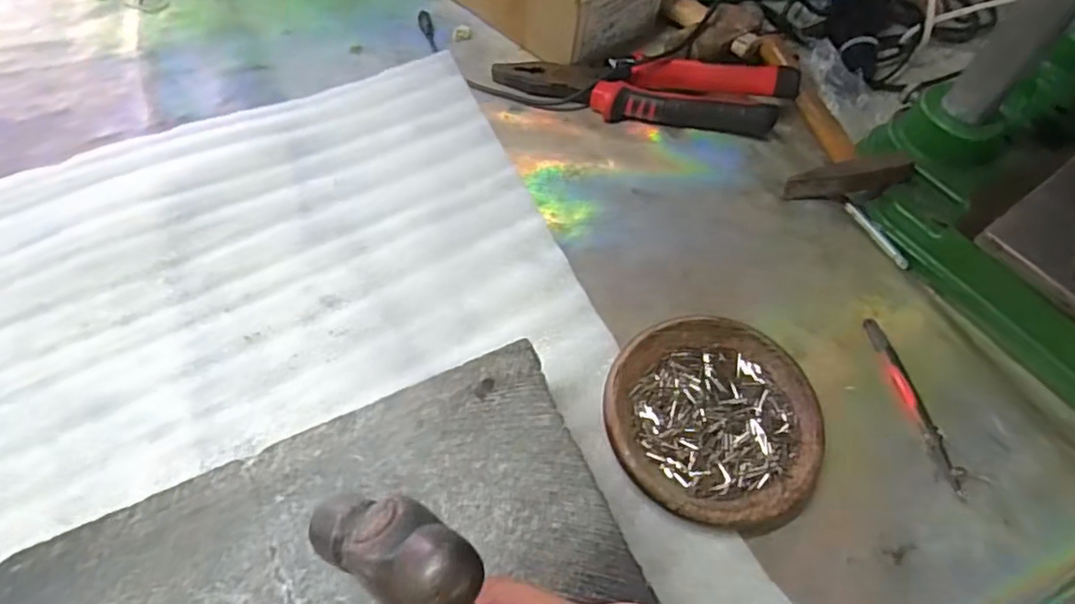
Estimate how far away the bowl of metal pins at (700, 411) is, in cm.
32.7
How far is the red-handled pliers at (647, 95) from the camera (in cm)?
46.1
